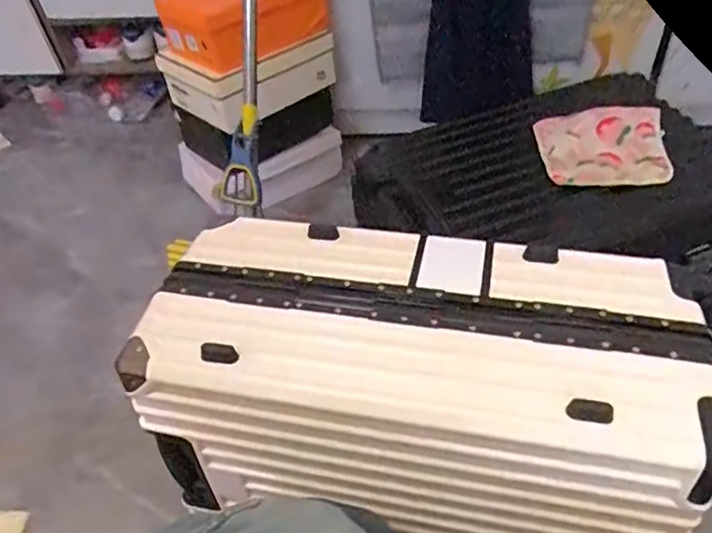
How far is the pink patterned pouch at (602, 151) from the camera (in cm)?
103.3
